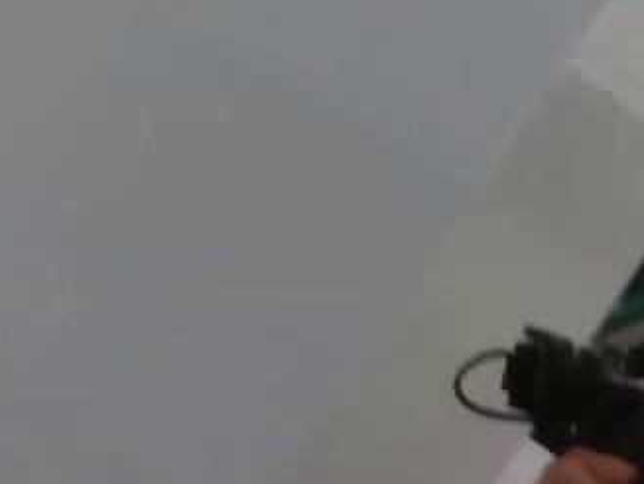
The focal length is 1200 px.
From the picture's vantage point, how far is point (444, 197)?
842 millimetres

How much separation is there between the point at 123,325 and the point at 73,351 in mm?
35

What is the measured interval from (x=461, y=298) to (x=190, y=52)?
0.517 meters

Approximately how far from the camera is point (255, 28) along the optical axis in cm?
82.1

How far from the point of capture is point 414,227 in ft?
2.727

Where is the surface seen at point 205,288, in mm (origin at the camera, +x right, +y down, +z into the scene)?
(-76, 31, 785)

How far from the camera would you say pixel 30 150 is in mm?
763

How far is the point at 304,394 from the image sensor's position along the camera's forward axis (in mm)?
789

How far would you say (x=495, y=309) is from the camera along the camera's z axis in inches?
48.69

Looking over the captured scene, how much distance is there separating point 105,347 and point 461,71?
12.53 inches

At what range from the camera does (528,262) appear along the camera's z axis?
125.7 centimetres

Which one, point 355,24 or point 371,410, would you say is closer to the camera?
point 355,24

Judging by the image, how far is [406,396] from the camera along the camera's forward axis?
1.196m

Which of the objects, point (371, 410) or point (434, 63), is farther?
point (371, 410)

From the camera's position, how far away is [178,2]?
80.8 cm

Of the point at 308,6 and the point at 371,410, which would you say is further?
the point at 371,410

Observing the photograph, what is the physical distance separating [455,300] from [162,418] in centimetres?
52.4

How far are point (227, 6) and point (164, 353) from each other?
24.2cm

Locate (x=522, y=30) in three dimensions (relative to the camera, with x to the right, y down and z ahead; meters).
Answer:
(0.143, -0.152, 0.877)

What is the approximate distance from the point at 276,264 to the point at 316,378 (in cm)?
8.0

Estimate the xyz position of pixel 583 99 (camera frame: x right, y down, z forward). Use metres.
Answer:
(0.270, -0.148, 1.273)
